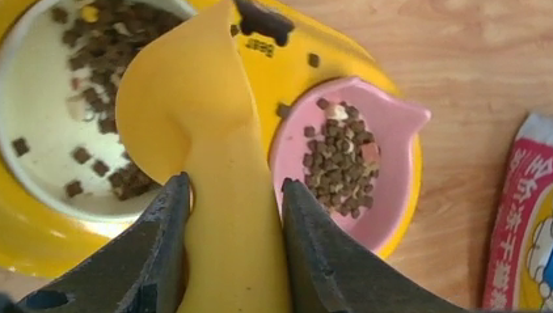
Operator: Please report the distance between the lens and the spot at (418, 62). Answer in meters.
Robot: 0.491
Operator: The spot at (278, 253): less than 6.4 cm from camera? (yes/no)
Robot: no
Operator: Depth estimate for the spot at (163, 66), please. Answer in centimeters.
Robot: 18.1
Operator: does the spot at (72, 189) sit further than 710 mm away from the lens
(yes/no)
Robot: no
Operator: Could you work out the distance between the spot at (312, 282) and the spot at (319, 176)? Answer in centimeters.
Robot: 32.2
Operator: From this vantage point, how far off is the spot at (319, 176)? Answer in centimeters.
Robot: 40.8
